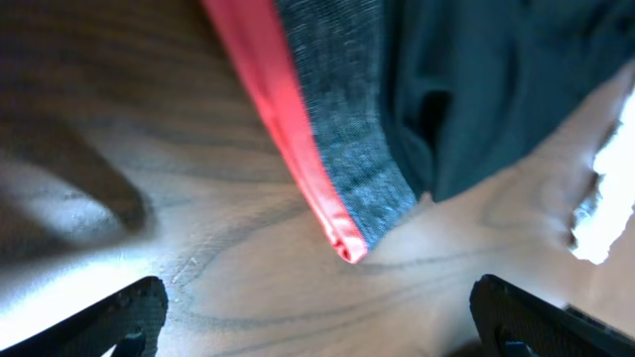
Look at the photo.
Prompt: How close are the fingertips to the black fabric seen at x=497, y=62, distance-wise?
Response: 15.5 cm in a straight line.

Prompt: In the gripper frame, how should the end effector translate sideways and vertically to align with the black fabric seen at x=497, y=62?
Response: Shift 9.5 cm right and 5.3 cm up.

